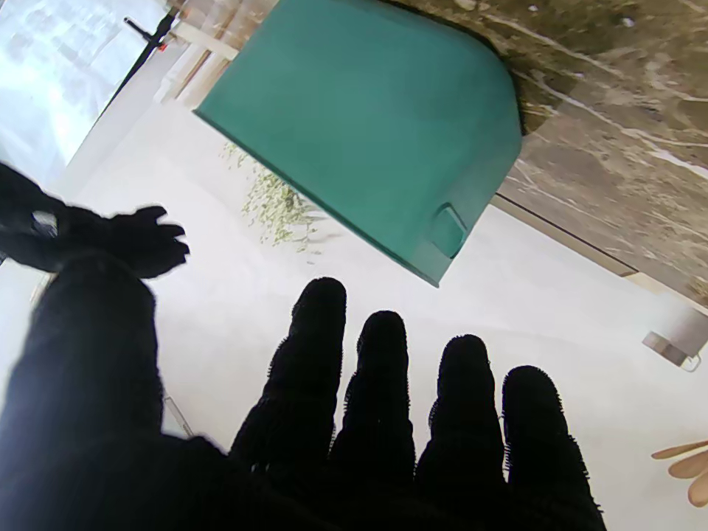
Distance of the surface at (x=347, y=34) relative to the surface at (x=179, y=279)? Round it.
Roughly 69 centimetres.
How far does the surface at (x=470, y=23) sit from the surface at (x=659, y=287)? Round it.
Straight line: 44 centimetres.
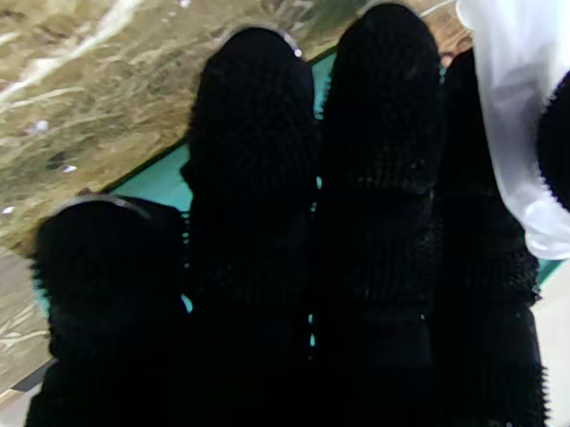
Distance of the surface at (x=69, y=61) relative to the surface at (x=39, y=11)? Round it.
Roughly 2 centimetres.
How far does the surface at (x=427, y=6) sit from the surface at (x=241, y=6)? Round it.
Straight line: 17 centimetres.
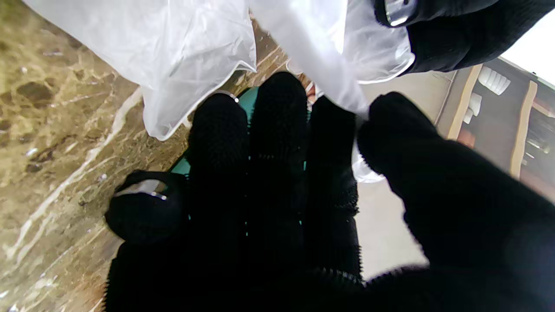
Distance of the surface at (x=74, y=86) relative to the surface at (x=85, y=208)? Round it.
Roughly 9 centimetres.
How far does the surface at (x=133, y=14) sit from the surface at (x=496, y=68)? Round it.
Straight line: 125 centimetres.
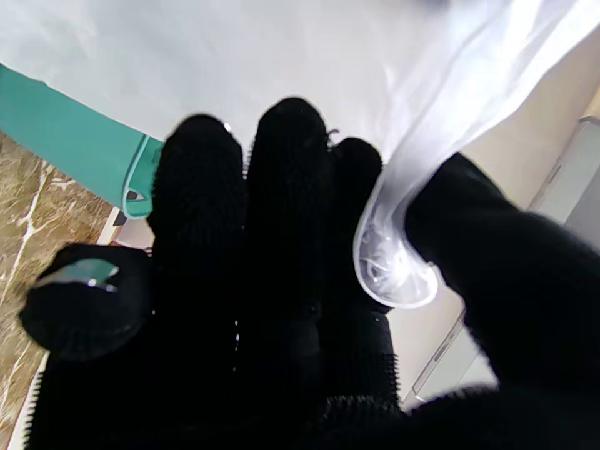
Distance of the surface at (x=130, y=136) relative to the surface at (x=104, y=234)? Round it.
Roughly 39 centimetres.
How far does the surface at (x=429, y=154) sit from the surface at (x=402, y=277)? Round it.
Straight line: 3 centimetres.
